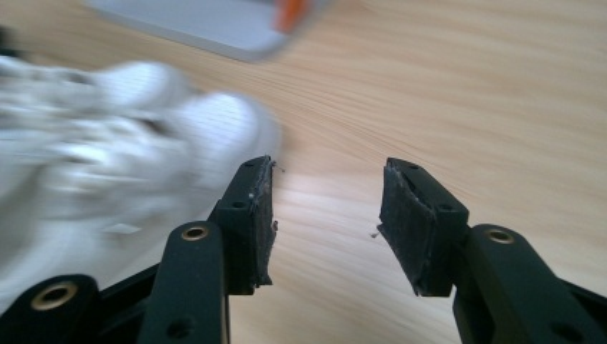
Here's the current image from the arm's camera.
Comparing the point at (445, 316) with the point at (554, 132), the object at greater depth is the point at (554, 132).
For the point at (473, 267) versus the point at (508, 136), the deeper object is the point at (508, 136).
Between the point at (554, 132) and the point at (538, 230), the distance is 7.0 centimeters.
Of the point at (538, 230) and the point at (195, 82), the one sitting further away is the point at (195, 82).
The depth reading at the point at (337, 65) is 24.0 centimeters.
